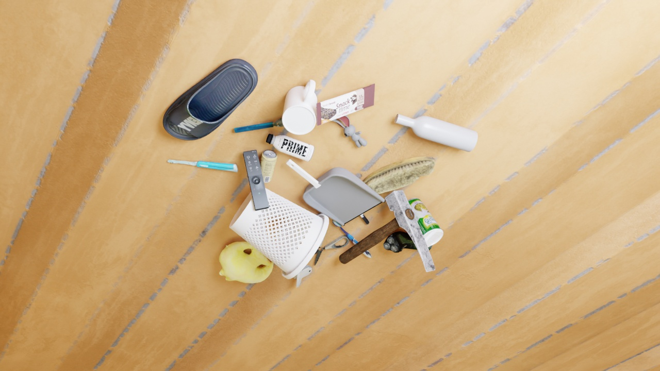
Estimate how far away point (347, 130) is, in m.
1.109
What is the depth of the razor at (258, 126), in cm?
112.4
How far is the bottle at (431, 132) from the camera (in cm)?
110.7
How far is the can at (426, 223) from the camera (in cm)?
123.7
